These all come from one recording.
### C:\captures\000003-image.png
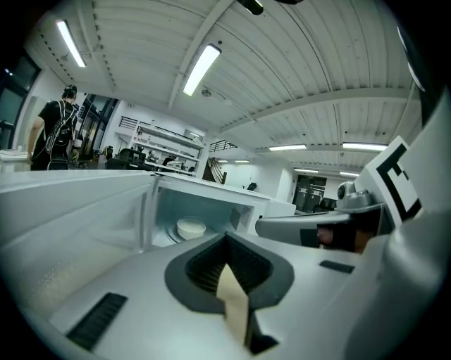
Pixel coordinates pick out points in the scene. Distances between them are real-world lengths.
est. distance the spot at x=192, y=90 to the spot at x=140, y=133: 1.9 m
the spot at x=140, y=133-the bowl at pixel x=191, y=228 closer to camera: the bowl at pixel x=191, y=228
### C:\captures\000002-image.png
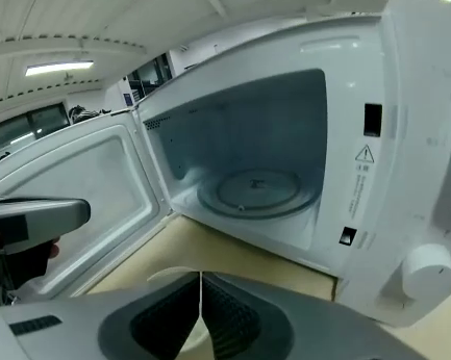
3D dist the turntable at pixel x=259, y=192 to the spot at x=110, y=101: 5.4 m
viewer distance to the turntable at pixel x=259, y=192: 0.3 m
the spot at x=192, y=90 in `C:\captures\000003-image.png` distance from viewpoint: 1.6 m
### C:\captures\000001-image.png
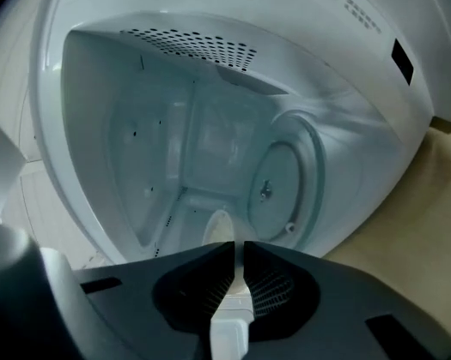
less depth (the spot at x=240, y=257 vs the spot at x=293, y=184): the spot at x=240, y=257
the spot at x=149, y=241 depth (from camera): 0.2 m
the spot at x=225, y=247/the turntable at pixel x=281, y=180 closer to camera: the spot at x=225, y=247
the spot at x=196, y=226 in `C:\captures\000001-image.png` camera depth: 0.3 m
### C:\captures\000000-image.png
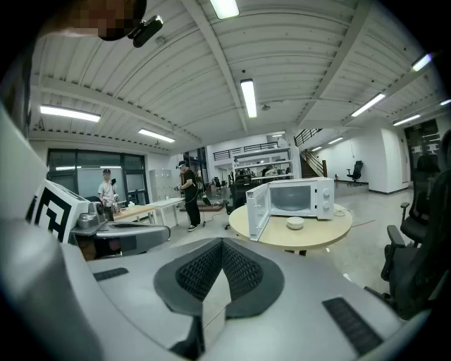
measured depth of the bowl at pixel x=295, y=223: 0.5 m
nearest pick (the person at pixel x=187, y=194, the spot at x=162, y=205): the spot at x=162, y=205
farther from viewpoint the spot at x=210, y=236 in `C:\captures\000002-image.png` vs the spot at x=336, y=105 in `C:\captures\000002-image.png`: the spot at x=210, y=236 in `C:\captures\000002-image.png`
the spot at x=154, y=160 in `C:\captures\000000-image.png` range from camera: 4.1 m
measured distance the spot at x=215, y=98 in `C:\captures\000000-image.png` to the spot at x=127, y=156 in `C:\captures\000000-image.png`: 3.9 m
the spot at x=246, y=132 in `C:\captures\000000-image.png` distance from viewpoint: 3.7 m
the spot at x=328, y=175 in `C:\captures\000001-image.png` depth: 0.1 m
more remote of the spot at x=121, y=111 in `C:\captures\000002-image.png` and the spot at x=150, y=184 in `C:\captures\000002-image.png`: the spot at x=150, y=184 in `C:\captures\000002-image.png`
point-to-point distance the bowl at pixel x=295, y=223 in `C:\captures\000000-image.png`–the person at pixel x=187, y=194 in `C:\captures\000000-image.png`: 2.2 m
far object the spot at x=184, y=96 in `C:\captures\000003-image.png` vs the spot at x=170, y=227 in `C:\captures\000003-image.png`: the spot at x=184, y=96 in `C:\captures\000003-image.png`
